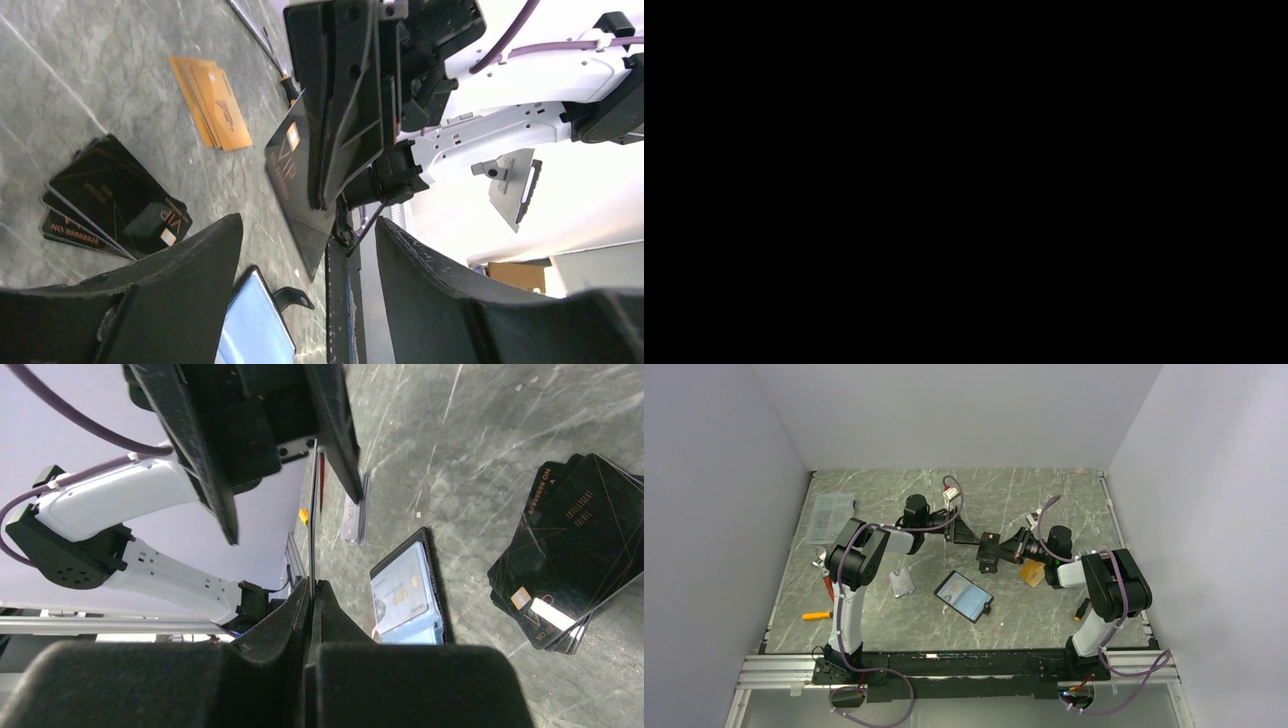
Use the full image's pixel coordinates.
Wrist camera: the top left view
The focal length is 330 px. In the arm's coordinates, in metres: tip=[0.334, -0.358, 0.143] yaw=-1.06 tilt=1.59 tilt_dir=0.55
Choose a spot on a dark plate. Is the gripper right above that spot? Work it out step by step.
Dark plate: at (296, 182)
Spot straight below the gripper: (293, 227)
Error right in the picture ≈ -0.007 m
Error up in the picture ≈ 0.021 m
Picture right, in the arm's axes = (cos(yaw), sin(yaw)) = (cos(-1.06), sin(-1.06)) = (0.489, -0.872)
Picture up, in the arm's axes = (-sin(yaw), cos(yaw)) = (0.872, 0.489)
Move = error right * picture right + error up * picture up = -0.007 * (0.489, -0.872) + 0.021 * (0.872, 0.489) = (0.015, 0.016) m
New position = tip + move = (0.334, -0.358) + (0.015, 0.016) = (0.349, -0.342) m
Distance to move = sqrt(0.015^2 + 0.016^2) = 0.022 m
Lined up (within 0.02 m)? 0.022 >= 0.02, so no
